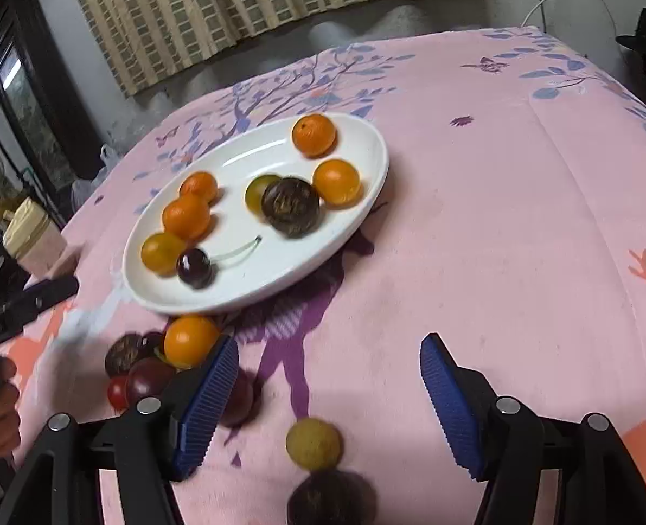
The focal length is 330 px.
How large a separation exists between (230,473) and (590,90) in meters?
0.467

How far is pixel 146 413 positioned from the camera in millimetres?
70

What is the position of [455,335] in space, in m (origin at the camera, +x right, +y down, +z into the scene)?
(0.068, 0.038, 0.160)

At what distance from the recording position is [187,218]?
0.896 feet

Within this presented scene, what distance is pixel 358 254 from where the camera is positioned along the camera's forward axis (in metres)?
0.224

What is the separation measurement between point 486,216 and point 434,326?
8.9 cm

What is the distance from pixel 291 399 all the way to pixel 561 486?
0.463 ft

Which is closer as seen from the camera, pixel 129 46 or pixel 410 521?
pixel 410 521

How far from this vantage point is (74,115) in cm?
121.0

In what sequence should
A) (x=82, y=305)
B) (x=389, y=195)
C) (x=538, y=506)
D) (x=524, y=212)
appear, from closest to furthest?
(x=538, y=506) < (x=524, y=212) < (x=389, y=195) < (x=82, y=305)

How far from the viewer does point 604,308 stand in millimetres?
128

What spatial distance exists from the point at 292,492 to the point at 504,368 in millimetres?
118

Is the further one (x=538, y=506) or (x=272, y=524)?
(x=272, y=524)

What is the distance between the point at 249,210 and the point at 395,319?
0.508 feet

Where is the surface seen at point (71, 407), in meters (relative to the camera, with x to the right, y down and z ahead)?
(-0.223, 0.129, 0.213)

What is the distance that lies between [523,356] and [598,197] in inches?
5.30

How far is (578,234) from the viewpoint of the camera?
6.39 inches

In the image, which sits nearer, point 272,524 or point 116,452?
point 116,452

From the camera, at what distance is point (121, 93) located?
120.7 centimetres

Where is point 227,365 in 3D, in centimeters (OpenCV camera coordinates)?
(-3.2, 3.5, 10.5)

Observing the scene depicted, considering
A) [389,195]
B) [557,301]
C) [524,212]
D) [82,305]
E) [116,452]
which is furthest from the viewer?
[82,305]

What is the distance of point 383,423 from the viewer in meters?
0.144

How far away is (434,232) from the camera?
0.212 meters
